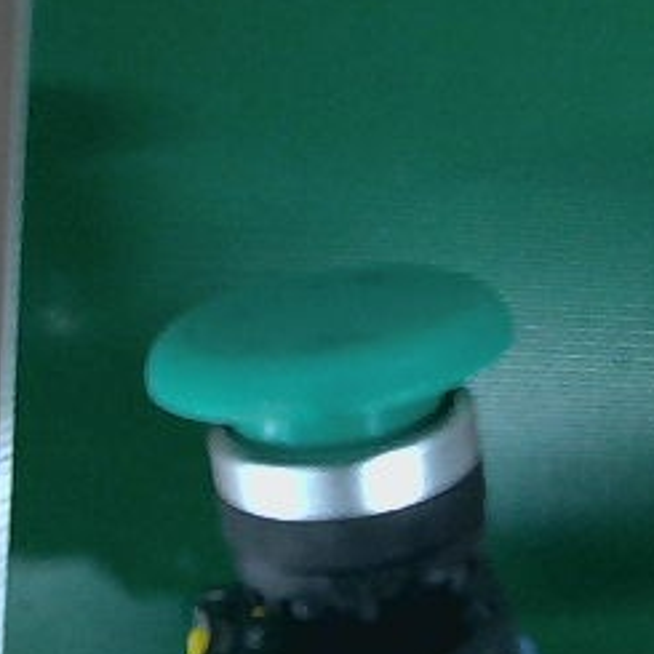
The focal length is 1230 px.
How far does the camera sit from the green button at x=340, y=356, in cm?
14.2 cm.
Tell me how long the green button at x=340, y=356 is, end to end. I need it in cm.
4.6 cm.
